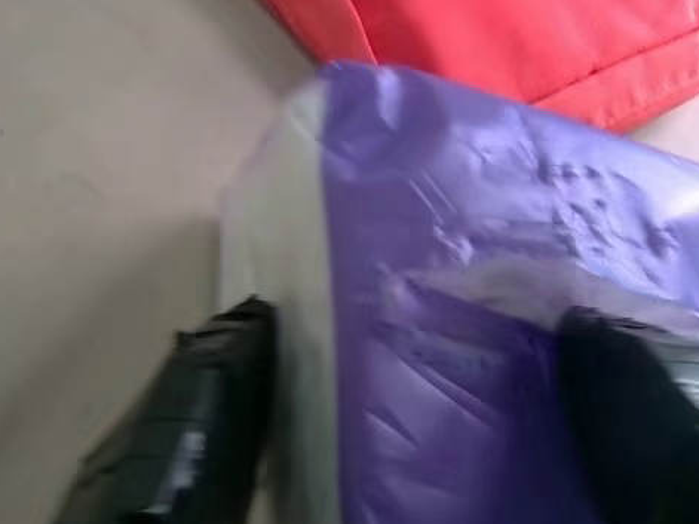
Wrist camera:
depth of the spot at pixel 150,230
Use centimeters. 12.7 centimeters
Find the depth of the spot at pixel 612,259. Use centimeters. 10.4 centimeters
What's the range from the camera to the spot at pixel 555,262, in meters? 0.097 meters
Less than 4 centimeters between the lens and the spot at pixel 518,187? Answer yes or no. no
